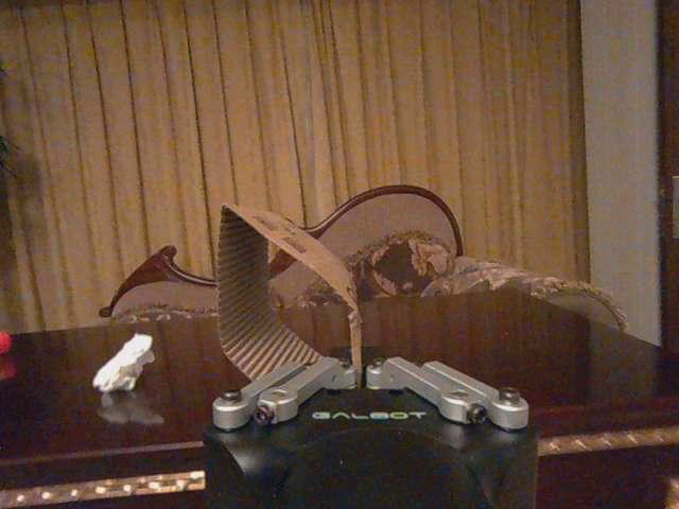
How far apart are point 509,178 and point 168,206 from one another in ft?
6.669

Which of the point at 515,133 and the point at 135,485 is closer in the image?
the point at 135,485

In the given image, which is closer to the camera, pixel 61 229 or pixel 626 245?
pixel 626 245

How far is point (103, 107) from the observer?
235.0cm

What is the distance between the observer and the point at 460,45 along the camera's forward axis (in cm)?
240.8

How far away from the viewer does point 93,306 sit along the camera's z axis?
2.469 m

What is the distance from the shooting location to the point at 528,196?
249.6 cm

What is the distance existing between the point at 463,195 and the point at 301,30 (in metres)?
1.340

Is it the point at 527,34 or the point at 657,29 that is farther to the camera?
the point at 527,34

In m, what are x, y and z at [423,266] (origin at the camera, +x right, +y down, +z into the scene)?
(0.355, 0.037, 1.659)

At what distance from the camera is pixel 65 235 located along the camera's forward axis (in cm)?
241.2

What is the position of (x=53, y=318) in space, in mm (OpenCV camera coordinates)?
(-1678, 366, 2451)

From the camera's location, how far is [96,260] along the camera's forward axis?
2.445m

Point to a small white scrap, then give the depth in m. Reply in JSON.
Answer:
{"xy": [124, 362], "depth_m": 0.442}

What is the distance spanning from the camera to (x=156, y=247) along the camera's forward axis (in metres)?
2.447

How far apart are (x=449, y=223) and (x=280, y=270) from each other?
82.0 cm

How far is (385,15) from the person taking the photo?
2378mm

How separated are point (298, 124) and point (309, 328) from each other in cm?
199.0
